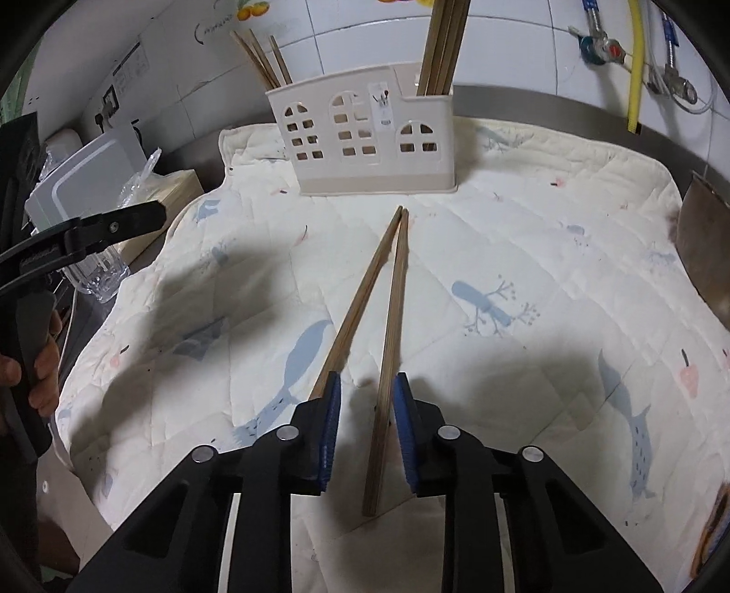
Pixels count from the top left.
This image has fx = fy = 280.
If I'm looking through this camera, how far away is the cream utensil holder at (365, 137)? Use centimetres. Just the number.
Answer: 24.1
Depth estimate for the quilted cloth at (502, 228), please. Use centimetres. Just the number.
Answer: 21.4
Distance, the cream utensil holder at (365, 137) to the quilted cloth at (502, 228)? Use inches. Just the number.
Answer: 6.2
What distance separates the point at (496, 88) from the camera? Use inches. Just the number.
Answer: 9.3
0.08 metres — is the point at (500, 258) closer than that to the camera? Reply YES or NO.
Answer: NO
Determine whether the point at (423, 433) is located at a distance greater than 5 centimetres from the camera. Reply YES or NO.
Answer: YES
